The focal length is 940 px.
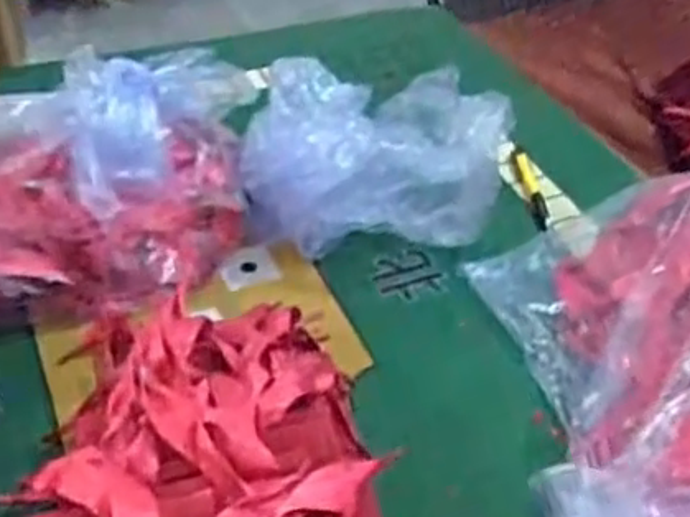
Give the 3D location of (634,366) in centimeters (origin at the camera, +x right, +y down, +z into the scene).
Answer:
(18.6, 6.9, 59.7)

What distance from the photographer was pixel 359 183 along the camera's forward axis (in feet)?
2.312

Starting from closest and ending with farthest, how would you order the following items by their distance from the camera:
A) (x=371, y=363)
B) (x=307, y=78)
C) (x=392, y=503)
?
(x=392, y=503), (x=371, y=363), (x=307, y=78)

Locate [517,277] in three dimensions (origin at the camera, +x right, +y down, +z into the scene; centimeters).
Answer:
(13.3, 1.5, 71.8)

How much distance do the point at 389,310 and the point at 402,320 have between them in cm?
1.5

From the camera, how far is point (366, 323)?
70.0 cm

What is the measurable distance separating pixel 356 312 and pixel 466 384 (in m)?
0.105

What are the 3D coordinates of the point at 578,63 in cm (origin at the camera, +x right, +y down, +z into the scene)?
(27.2, -22.7, 108.5)

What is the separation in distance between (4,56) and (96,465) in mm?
680

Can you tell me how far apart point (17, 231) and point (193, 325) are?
174mm

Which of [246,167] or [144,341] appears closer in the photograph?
[144,341]

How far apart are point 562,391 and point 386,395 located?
0.121 metres

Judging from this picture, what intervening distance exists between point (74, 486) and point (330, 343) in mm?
265

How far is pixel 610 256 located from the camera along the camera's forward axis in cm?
65.4

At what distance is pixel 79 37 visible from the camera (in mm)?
1952

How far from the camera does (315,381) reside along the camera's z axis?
21.44 inches

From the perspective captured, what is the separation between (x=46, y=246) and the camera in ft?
2.188

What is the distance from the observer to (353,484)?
0.471m

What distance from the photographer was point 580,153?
861 mm

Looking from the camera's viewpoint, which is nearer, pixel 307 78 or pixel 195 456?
pixel 195 456

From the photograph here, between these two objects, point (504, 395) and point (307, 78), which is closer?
point (504, 395)

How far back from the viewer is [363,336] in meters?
0.693

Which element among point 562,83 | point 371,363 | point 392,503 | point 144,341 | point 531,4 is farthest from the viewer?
point 531,4
